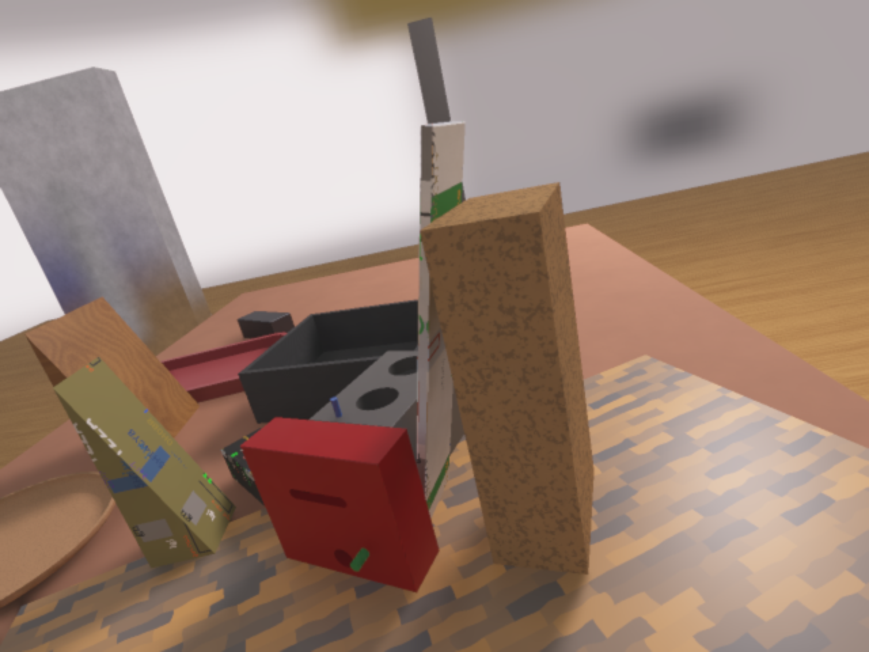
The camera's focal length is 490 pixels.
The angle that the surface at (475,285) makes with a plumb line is 0°.
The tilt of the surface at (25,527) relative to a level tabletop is 0°.
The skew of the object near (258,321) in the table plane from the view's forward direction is 49°.
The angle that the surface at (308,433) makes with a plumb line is 90°.
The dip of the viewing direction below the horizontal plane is 20°.
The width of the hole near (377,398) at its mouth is 3 cm.
